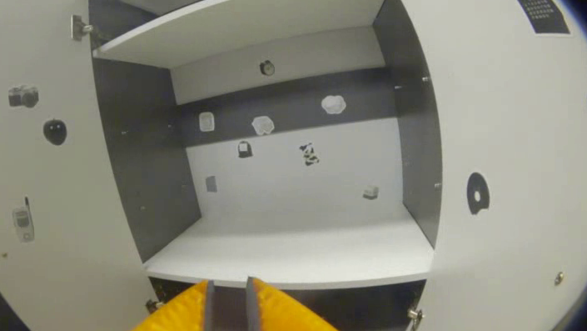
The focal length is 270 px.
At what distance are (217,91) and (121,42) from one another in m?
0.27

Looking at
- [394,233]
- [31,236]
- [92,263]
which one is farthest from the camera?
[394,233]

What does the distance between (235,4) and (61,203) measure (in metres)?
0.45

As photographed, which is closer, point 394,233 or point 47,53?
point 47,53

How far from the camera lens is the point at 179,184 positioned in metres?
0.60

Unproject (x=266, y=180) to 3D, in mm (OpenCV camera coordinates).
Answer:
(-64, 40, 625)

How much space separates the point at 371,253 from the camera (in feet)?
1.32

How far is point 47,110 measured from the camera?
269 mm

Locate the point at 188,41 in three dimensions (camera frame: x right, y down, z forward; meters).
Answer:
(-0.189, -0.281, 0.442)

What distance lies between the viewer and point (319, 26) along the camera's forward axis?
0.49 m

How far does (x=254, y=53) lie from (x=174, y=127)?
0.28 m

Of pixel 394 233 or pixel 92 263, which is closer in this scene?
pixel 92 263

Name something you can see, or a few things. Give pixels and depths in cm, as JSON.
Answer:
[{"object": "shoe cabinet", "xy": [288, 248], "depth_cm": 45.8}]

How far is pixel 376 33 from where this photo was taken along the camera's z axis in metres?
0.49

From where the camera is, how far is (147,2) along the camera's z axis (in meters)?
0.47

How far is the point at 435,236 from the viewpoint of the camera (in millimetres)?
367

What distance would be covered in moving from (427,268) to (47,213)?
572 millimetres

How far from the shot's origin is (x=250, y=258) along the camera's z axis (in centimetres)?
43.5
